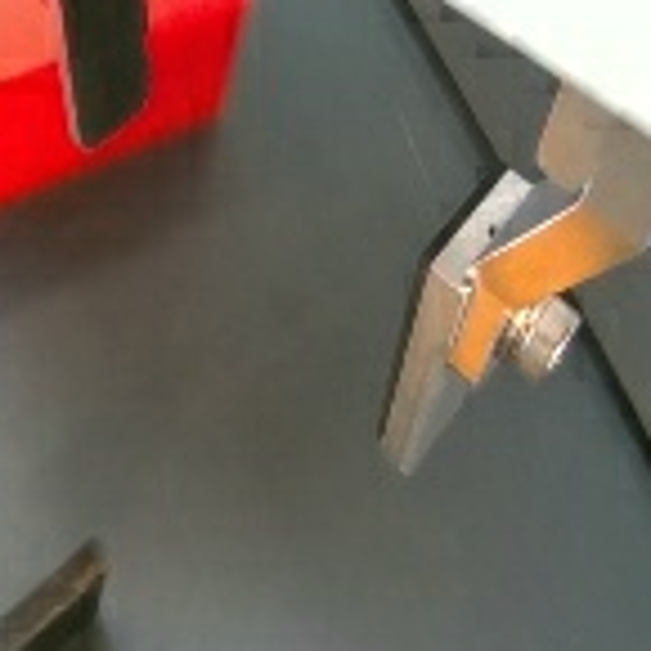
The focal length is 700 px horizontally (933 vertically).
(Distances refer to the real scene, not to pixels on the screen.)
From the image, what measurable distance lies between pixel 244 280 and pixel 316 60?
0.287ft

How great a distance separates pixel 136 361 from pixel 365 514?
90 millimetres

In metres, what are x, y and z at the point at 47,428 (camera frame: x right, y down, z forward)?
(-0.092, 0.025, 0.219)

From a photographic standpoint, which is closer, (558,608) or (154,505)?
(154,505)

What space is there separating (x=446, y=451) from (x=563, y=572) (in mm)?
53

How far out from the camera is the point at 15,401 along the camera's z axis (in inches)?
8.59

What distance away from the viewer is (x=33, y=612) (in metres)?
0.14

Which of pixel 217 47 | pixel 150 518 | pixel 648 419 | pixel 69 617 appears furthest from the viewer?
pixel 648 419

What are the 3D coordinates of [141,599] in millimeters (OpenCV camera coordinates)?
(-58, 65, 213)

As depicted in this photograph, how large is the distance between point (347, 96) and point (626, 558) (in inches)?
6.85

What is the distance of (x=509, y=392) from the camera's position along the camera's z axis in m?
0.28

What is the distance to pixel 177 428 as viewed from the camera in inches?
9.23

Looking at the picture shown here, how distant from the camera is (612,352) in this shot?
29.6 centimetres

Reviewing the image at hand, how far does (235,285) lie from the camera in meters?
0.26

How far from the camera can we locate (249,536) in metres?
0.23

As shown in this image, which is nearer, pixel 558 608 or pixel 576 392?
pixel 558 608

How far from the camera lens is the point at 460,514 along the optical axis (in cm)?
26.1

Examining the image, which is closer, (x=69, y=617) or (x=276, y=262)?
(x=69, y=617)

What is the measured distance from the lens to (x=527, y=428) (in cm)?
28.2

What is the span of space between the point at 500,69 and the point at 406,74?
0.125 ft

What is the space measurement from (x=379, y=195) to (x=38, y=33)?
0.465ft

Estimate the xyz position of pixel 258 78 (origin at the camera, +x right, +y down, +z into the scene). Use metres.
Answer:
(-0.028, -0.076, 0.291)

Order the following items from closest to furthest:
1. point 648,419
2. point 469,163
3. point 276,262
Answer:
point 276,262 < point 648,419 < point 469,163
